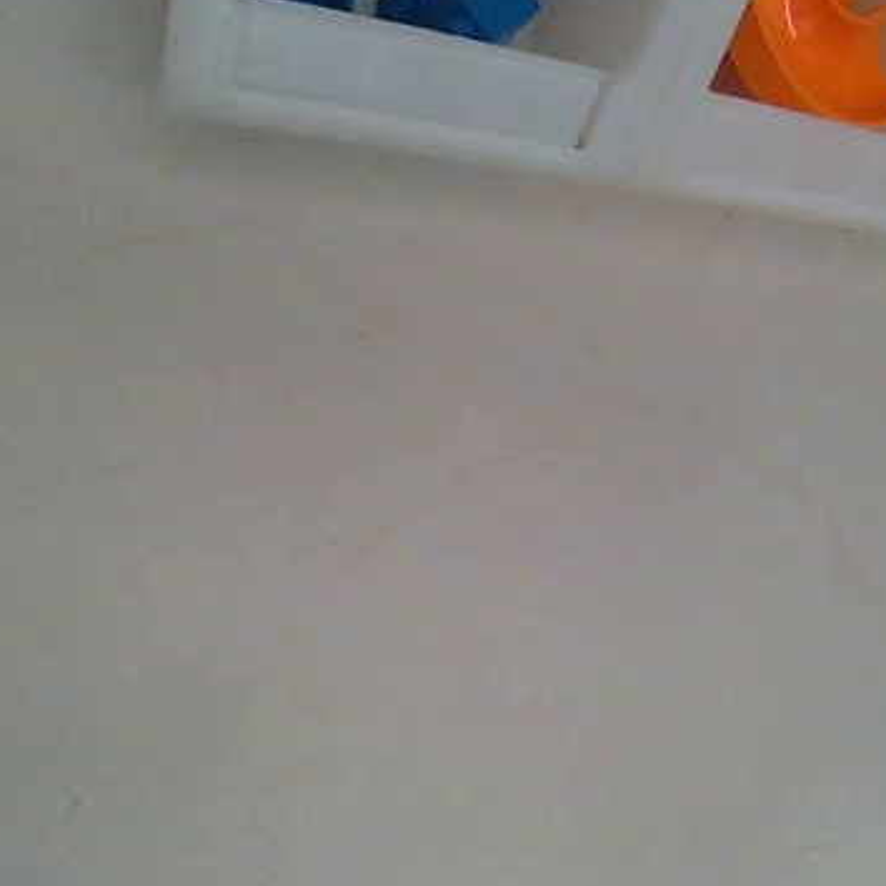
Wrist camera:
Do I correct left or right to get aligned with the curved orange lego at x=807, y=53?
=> I'd say right.
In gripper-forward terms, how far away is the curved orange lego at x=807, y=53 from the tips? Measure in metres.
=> The curved orange lego at x=807, y=53: 0.228 m.
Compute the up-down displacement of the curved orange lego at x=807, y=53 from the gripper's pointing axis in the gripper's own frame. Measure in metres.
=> A correction of 0.057 m up.
